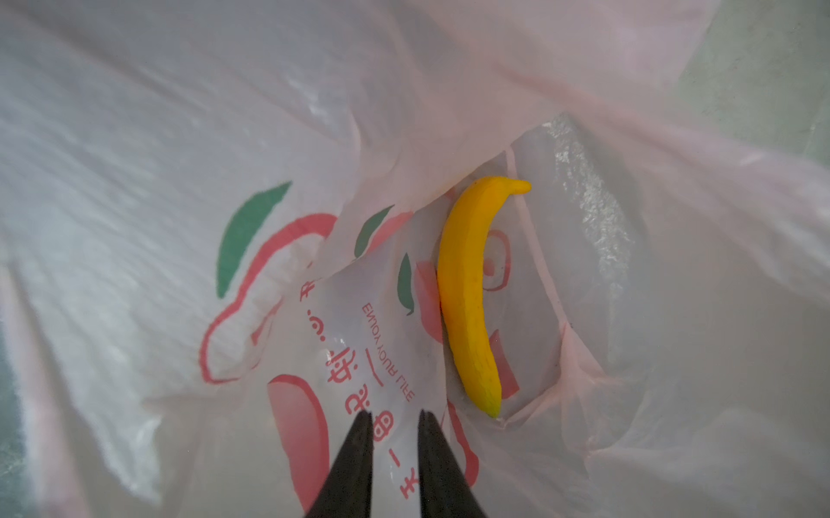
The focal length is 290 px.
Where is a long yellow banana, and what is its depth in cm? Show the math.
Location: (485, 195)
Endpoints: (462, 382), (491, 177)
Span in the image = √((491 - 462)² + (382 - 177)²) = 207 px
True span ≈ 15.2 cm
Depth = focal length · true span / span in the image = 290 · 15.2 / 207 = 21.3 cm
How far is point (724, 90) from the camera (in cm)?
32.2
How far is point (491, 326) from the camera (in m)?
0.257
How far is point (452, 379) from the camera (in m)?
0.240
